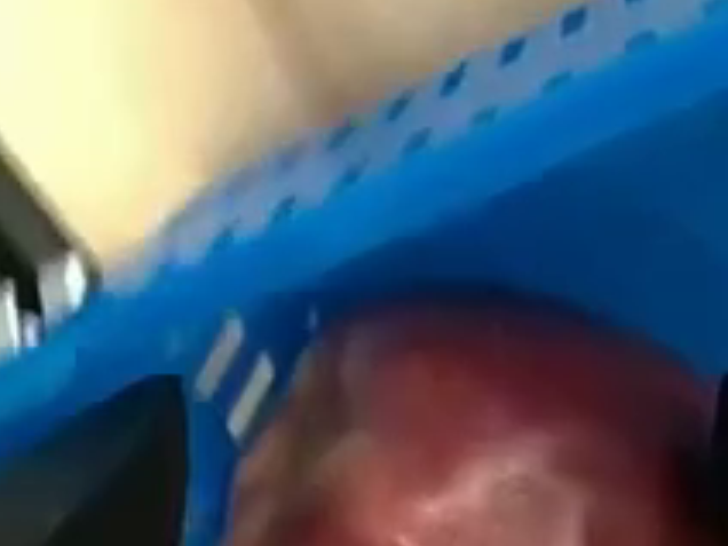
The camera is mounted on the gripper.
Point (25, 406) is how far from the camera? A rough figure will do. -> 111 millimeters.
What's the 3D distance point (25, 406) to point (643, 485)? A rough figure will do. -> 60 millimeters.
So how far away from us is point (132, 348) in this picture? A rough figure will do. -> 108 millimeters.
